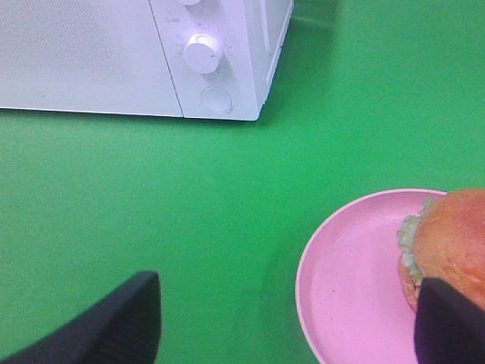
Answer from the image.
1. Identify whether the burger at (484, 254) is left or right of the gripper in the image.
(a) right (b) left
(a) right
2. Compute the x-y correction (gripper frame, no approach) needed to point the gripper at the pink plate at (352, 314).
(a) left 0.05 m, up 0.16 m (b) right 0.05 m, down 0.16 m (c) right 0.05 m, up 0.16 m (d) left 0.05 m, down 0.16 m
(b) right 0.05 m, down 0.16 m
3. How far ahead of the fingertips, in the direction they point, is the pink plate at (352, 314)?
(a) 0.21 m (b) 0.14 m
(a) 0.21 m
